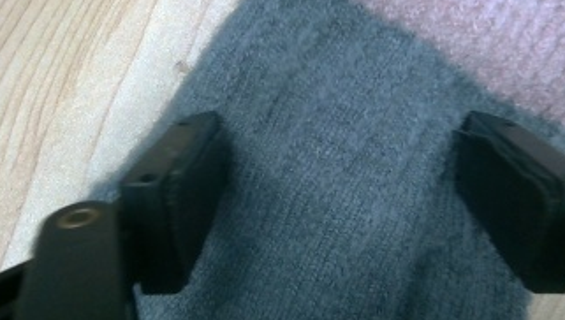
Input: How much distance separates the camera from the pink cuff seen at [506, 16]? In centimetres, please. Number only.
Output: 9.4
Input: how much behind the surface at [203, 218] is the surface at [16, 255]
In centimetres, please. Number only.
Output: 3.5
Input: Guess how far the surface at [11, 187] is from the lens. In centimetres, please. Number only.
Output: 11.9
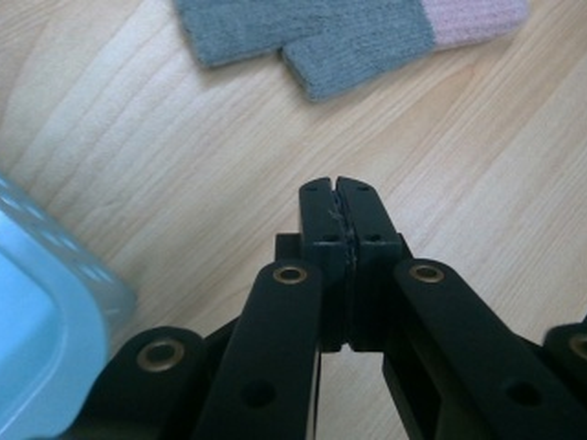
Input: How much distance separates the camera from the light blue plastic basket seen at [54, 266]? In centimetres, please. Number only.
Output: 7.3
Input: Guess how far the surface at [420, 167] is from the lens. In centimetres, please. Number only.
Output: 18.0
